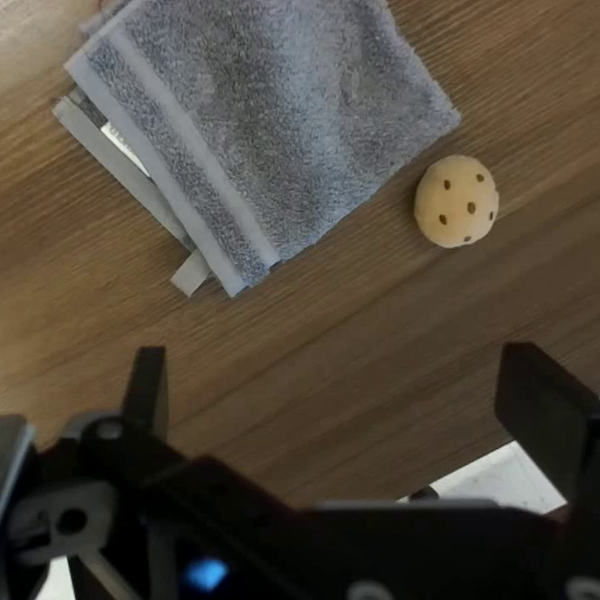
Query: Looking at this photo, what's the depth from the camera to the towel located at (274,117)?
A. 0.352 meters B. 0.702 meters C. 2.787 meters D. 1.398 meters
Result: A. 0.352 meters
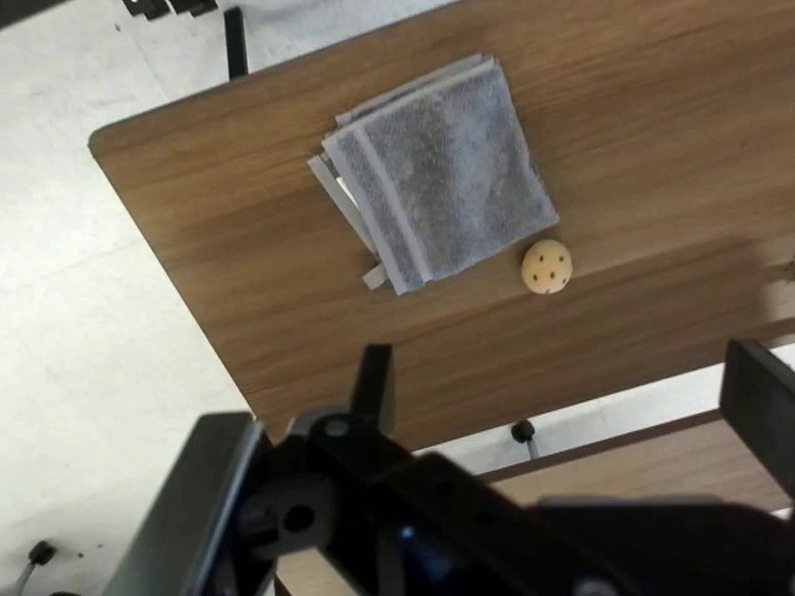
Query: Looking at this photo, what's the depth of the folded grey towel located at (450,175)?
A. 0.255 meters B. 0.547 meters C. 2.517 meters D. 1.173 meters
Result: B. 0.547 meters
